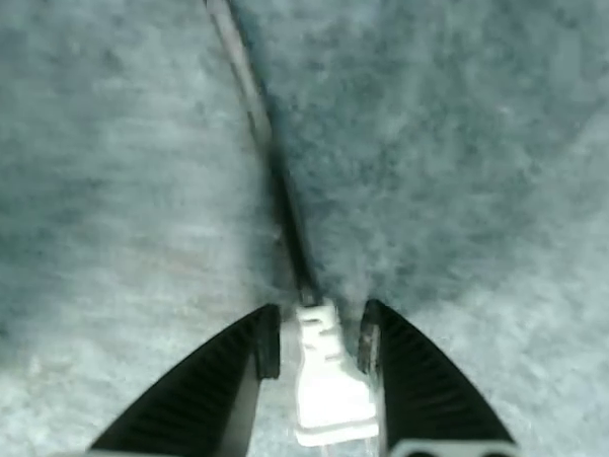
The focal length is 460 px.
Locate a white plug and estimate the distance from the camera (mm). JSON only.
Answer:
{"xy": [323, 381], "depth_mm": 112}

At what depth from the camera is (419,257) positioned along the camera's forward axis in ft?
0.38

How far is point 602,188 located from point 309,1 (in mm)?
83

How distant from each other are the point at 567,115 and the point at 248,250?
0.263ft

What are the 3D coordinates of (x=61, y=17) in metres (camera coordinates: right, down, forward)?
(-0.046, -0.040, 0.087)

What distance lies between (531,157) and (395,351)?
5.5cm

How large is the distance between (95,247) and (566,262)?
0.12 m

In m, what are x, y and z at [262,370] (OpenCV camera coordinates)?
(-0.010, 0.034, 0.109)

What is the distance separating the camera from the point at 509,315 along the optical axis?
0.408 feet

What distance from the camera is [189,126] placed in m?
0.10

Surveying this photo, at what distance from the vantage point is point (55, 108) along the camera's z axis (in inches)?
3.70

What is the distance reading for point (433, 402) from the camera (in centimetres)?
8.7

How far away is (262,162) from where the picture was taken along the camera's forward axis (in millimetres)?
102

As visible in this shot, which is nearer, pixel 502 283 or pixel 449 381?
pixel 449 381

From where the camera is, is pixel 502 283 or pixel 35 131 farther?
pixel 502 283

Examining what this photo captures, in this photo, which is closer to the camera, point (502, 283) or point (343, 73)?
point (343, 73)

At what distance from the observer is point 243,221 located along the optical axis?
107 mm

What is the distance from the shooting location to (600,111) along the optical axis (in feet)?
0.34
